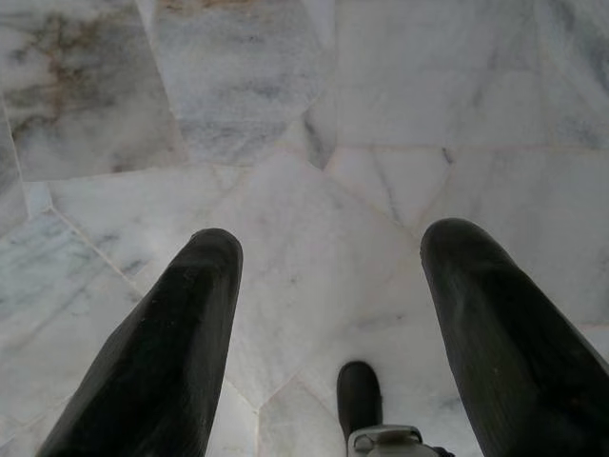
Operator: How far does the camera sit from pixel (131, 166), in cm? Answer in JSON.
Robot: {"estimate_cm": 70.1}
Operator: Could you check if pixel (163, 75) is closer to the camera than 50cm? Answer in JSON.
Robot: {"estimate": false}
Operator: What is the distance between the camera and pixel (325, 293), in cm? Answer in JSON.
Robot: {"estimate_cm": 65.2}
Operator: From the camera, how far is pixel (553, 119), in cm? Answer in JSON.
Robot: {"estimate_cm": 69.2}
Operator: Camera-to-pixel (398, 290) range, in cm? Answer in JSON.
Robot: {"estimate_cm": 64.9}
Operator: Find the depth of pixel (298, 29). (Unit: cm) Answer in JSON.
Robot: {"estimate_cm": 72.8}
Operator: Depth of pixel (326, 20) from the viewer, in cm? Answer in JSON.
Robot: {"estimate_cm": 72.9}
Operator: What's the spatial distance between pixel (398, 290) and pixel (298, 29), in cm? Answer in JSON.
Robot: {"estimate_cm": 51.9}
